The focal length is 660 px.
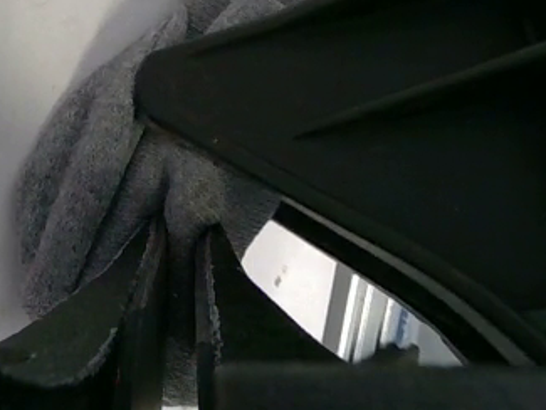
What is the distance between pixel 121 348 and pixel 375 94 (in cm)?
6.5

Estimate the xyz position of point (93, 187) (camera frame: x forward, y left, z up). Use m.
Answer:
(0.135, 0.038, 0.004)

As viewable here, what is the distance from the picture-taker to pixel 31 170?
136mm

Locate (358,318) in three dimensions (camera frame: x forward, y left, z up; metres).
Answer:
(0.311, -0.039, -0.052)

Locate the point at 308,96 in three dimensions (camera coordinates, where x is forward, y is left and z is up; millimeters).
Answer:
(121, -6, 20)

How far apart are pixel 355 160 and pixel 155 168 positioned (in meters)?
0.044

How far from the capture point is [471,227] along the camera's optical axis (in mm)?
110

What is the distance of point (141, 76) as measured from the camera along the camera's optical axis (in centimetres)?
13.1

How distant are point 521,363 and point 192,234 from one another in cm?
6.3

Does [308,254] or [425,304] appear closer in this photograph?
[425,304]

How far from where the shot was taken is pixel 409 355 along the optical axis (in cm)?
35.3

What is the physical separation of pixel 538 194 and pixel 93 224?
8.6cm

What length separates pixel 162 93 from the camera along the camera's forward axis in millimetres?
128

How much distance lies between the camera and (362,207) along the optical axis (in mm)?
114

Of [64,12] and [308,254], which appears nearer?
[64,12]

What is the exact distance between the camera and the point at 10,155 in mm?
131

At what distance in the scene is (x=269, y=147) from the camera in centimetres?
12.0

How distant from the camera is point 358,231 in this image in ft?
0.367

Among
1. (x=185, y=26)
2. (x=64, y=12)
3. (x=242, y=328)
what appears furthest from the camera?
(x=185, y=26)

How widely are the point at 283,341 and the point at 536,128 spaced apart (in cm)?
5.8

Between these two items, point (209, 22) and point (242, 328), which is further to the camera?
point (209, 22)

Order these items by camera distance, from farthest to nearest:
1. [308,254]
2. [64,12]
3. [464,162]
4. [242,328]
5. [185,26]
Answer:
[308,254] > [185,26] > [64,12] > [464,162] > [242,328]
